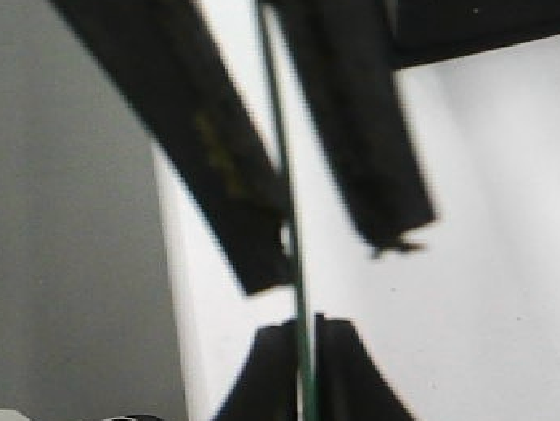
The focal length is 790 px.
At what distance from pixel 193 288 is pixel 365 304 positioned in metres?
0.065

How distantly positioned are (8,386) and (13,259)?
19.4 centimetres

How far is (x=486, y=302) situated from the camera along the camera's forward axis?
0.936 feet

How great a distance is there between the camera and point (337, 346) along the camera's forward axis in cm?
10.4

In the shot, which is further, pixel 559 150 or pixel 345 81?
pixel 559 150

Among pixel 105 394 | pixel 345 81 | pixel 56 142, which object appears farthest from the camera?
pixel 56 142

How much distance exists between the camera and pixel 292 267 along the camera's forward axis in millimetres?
84

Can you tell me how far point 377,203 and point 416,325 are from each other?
21.2 centimetres

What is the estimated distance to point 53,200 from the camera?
4.079ft

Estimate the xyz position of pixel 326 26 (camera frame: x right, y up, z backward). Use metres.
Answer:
(0.005, 0.018, -0.077)

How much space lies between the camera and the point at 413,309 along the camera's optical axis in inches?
11.32

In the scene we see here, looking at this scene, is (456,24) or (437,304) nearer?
(437,304)

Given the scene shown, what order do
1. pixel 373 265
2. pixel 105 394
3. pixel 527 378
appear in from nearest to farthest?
pixel 527 378
pixel 373 265
pixel 105 394

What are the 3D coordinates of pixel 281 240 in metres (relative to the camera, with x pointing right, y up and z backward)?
(0.000, -0.003, -0.082)

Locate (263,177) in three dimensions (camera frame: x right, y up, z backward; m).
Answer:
(-0.002, 0.003, -0.079)

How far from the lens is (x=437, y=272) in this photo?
29.3 centimetres

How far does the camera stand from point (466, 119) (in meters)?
0.323

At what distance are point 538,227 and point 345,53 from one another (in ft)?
0.783

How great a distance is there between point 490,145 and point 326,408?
0.242 meters

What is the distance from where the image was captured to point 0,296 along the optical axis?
118.0 cm

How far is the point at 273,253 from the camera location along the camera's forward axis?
8.3cm

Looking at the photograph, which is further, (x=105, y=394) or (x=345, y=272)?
(x=105, y=394)

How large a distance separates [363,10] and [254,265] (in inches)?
1.16
